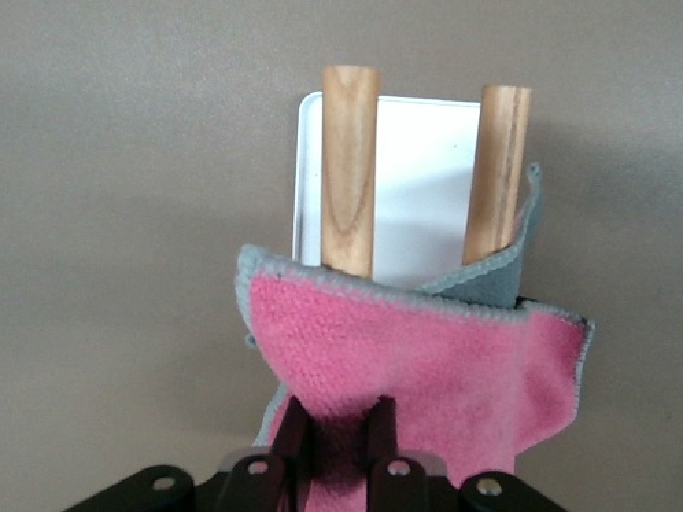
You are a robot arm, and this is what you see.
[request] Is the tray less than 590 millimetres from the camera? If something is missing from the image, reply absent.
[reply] Yes
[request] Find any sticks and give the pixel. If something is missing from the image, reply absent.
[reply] <350, 166>
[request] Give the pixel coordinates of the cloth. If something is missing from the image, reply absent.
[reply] <451, 360>
